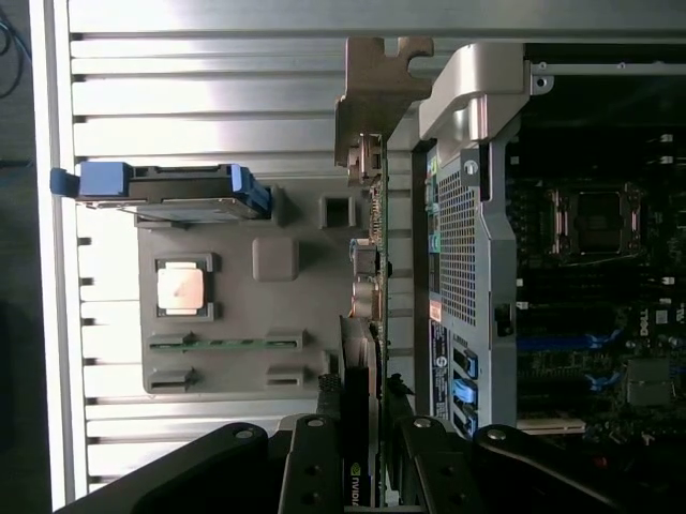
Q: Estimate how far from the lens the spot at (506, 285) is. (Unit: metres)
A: Estimated at 0.256 m.
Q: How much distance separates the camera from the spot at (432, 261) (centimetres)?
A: 39.3 cm or so.
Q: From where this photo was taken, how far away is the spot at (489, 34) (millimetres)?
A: Somewhere near 419 mm.
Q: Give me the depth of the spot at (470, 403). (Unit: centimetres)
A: 28.9 cm, roughly.
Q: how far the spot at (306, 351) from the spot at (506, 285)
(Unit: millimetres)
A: 223 mm
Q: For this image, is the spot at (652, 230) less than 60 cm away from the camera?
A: Yes.
